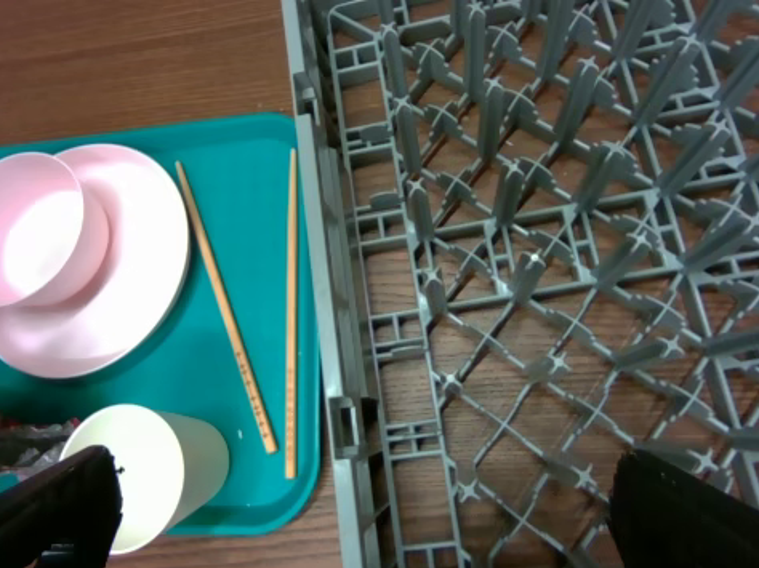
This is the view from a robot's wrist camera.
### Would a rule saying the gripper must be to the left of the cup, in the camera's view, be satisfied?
no

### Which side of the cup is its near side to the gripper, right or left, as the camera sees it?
right

